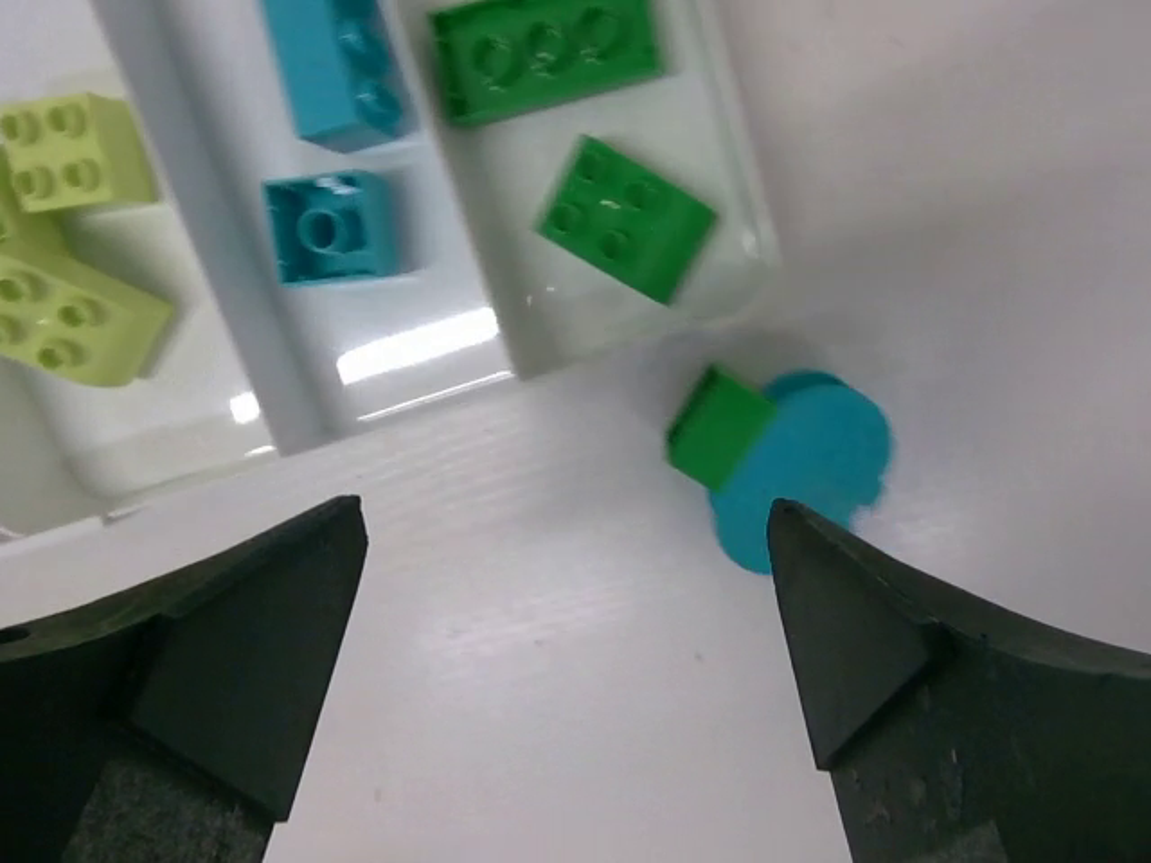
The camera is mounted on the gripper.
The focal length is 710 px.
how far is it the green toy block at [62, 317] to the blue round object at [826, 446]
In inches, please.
9.2 inches
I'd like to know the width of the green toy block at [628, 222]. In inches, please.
1.2 inches
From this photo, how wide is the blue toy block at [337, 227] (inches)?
1.4 inches
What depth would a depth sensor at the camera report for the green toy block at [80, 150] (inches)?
8.4 inches
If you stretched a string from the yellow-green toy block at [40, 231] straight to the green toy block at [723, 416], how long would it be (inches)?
8.8 inches
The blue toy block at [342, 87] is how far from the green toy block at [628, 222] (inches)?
3.4 inches
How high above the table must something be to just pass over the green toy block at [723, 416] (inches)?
1.2 inches
